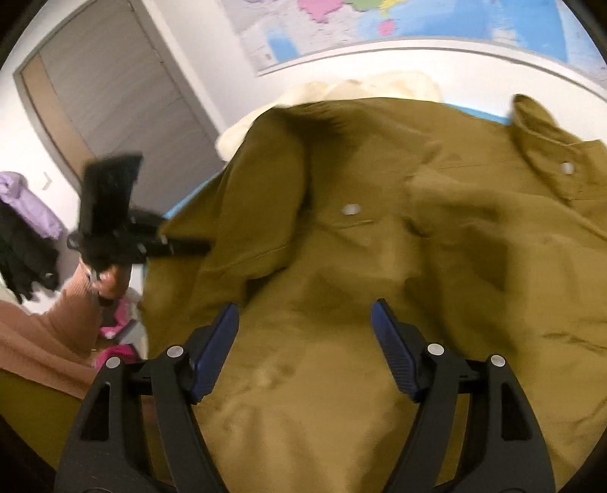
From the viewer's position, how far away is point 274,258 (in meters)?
0.211

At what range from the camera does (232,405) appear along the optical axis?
0.148m

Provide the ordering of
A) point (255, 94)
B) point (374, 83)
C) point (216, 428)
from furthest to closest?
1. point (255, 94)
2. point (374, 83)
3. point (216, 428)

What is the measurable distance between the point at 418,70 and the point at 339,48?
16.4 cm

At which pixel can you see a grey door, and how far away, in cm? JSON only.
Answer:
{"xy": [125, 102], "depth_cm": 85.1}

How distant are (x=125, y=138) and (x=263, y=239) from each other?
4.563 feet

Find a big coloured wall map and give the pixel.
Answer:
(417,22)

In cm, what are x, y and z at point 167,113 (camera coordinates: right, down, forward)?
(-78.2, -78.1, 103.5)

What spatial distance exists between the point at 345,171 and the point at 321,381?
7.02 inches

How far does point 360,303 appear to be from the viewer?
0.171 metres

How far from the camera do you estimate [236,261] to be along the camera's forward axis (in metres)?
0.206

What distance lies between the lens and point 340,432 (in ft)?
0.372

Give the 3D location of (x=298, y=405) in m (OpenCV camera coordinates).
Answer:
(-0.003, 0.110, 0.137)

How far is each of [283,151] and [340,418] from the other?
0.218 meters

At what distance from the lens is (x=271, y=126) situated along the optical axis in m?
0.192

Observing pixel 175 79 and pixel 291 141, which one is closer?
pixel 291 141

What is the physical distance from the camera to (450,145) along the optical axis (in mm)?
173

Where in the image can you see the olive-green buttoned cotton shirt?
(379, 235)

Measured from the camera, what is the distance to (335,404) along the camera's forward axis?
130mm
